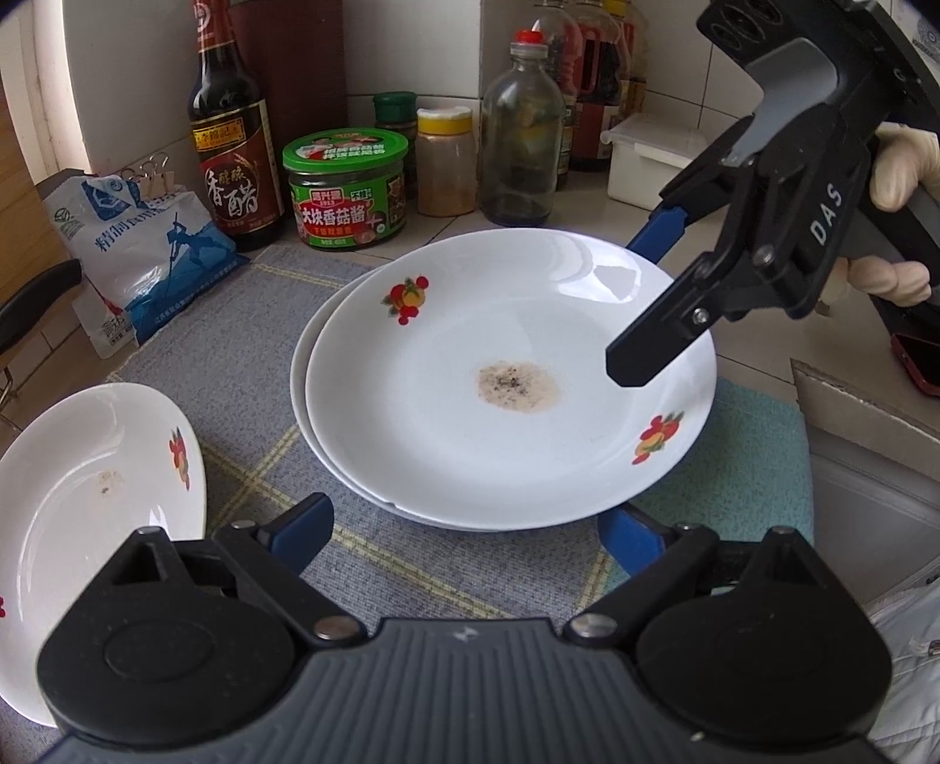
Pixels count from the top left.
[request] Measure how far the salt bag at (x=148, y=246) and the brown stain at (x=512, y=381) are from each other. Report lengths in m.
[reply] 0.276
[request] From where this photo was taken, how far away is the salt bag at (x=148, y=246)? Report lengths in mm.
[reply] 245
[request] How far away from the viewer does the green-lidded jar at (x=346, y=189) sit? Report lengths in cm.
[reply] 29.2
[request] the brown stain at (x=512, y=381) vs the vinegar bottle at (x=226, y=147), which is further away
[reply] vinegar bottle
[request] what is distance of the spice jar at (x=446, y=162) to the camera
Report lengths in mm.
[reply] 340
